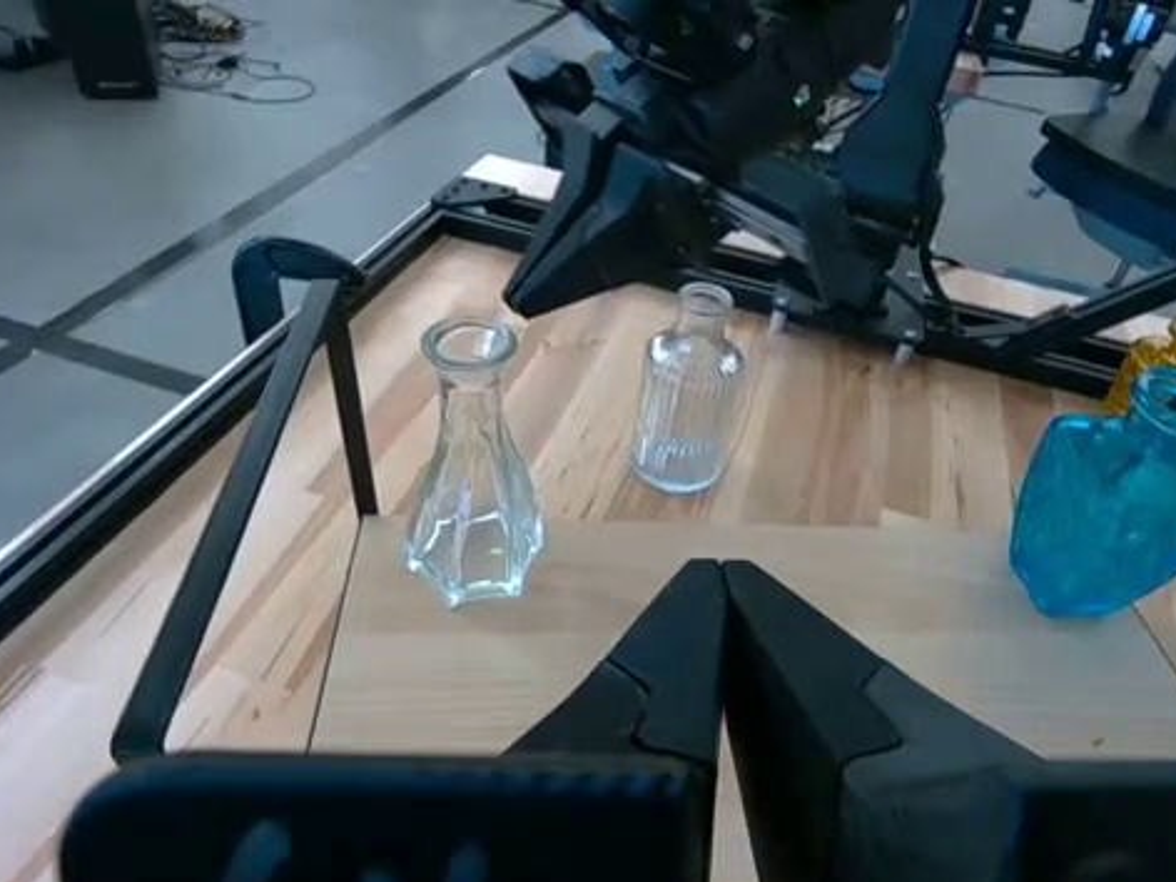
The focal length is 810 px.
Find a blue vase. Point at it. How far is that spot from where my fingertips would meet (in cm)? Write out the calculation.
Where the fingertips would meet: pixel (730, 596), depth ≈ 11.0 cm
Blue vase: pixel (1129, 507), depth ≈ 36.2 cm
Forward = object depth - fingertip depth = 36.2 - 11.0 = 25.2 cm
Right of the fingertips ≈ 20.4 cm
Down from the fingertips ≈ 0.4 cm
Distance = √(forward² + right² + down²) = √(25.2² + 20.4² + 0.4²) = 32.4 cm
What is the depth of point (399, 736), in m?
0.324
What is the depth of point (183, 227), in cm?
236.8
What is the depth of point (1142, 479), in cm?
35.9
